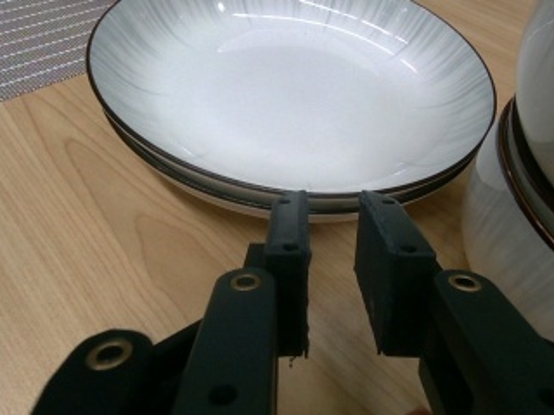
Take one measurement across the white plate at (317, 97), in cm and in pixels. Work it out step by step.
Actual size ≈ 16.0 cm
Edges: (99, 97), (494, 97)
Size in the image = 494 - 99 = 395 px
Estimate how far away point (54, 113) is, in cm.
18.4
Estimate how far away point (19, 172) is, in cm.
15.9
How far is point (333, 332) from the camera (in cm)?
13.1
